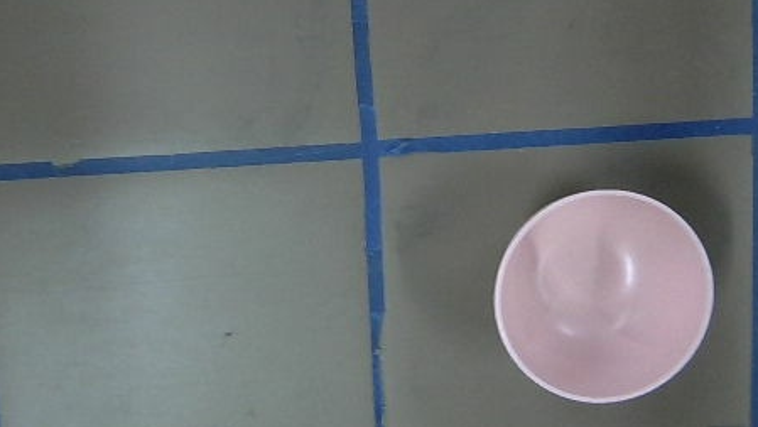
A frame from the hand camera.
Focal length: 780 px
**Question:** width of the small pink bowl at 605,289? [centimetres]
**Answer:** 12.1 cm

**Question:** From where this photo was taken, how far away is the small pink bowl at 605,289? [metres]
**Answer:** 0.481 m

